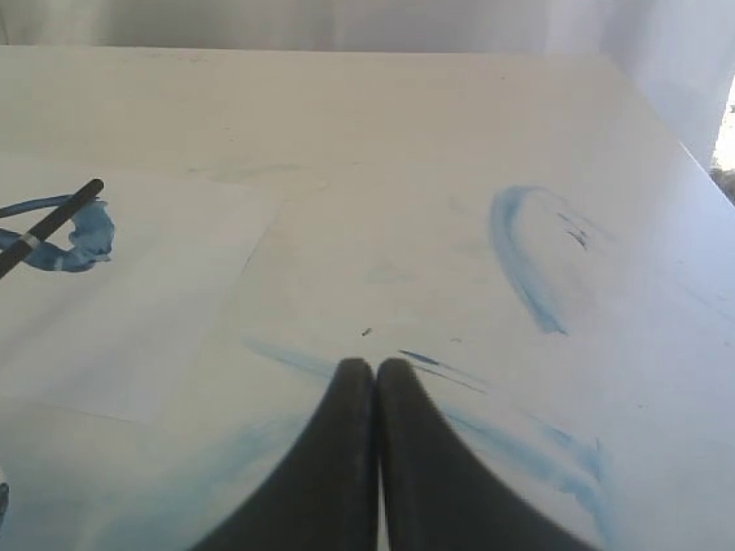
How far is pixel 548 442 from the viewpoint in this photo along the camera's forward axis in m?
0.307

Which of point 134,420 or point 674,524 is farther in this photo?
point 134,420

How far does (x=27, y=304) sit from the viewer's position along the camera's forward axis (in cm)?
37.2

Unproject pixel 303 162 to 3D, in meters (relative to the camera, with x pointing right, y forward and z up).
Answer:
(-0.051, 0.509, 0.091)

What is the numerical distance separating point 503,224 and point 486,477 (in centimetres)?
38.1

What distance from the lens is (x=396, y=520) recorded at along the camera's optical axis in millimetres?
74

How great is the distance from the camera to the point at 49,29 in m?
0.760

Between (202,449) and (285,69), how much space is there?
1.532 feet

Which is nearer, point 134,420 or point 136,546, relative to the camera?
point 136,546

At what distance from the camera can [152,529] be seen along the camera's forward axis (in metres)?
0.270

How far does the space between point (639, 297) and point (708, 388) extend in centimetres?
7.1

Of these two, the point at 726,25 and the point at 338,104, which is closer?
the point at 338,104

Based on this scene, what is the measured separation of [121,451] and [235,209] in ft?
0.663

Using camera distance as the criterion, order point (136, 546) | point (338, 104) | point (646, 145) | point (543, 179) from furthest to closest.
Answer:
point (338, 104) > point (646, 145) > point (543, 179) > point (136, 546)

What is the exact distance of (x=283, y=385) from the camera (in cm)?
32.9

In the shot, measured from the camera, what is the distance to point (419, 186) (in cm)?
48.5

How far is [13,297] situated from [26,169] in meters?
0.158

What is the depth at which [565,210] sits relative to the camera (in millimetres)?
462

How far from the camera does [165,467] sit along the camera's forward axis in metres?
0.293

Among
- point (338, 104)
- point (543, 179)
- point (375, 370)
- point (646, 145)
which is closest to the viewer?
point (375, 370)

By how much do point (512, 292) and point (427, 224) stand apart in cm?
8.5

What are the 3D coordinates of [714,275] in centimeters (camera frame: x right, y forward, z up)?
(21.8, 40.7, 0.0)

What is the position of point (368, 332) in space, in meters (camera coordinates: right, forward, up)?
(0.001, 0.360, -0.032)
